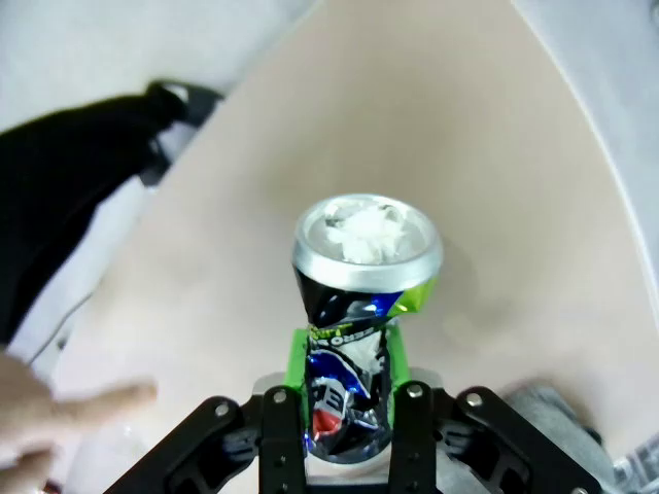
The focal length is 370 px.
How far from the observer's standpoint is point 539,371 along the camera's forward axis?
24.4 centimetres

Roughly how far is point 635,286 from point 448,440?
0.703 ft

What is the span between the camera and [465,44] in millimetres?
140

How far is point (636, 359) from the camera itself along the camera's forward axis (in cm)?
24.0

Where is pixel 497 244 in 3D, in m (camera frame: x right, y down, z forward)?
(0.093, -0.006, 0.191)

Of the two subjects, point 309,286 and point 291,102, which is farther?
point 291,102

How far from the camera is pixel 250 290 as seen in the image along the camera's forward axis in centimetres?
21.5

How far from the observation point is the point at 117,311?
0.757 ft

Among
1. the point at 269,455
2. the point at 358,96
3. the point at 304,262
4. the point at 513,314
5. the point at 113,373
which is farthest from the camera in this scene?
the point at 113,373

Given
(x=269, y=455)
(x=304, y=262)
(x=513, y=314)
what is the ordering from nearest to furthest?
1. (x=269, y=455)
2. (x=304, y=262)
3. (x=513, y=314)

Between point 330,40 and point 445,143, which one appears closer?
point 330,40

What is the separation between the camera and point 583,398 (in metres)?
0.265

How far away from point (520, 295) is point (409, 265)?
0.133m

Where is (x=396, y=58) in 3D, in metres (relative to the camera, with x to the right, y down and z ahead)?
(0.030, -0.085, 0.146)

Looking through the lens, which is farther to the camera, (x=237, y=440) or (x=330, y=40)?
(x=330, y=40)

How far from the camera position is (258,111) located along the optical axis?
162mm

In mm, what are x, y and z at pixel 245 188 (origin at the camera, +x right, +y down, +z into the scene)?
(-40, -33, 182)

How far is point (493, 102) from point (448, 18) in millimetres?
44

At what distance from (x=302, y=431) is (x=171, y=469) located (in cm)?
3.7

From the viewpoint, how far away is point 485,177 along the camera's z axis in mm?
172

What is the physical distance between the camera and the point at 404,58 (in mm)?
146

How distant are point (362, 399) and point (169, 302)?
0.488 feet

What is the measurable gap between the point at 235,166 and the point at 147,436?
0.295 meters
